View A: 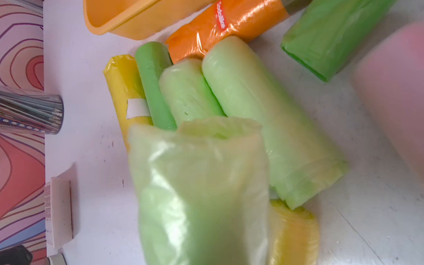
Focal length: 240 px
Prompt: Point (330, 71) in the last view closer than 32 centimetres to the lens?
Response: Yes.

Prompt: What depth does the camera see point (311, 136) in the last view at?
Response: 16.7 centimetres.

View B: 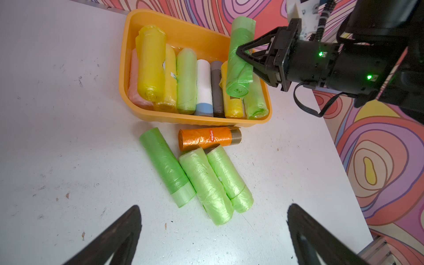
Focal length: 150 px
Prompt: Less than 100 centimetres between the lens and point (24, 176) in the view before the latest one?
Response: Yes.

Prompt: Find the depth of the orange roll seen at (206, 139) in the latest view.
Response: 32.1 centimetres.

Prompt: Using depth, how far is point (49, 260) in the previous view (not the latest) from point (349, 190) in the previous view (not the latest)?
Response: 54.2 centimetres.

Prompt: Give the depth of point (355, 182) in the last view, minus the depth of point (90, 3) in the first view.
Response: 26.7 centimetres.

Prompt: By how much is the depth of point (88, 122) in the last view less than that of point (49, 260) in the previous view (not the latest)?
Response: 18.4 centimetres.

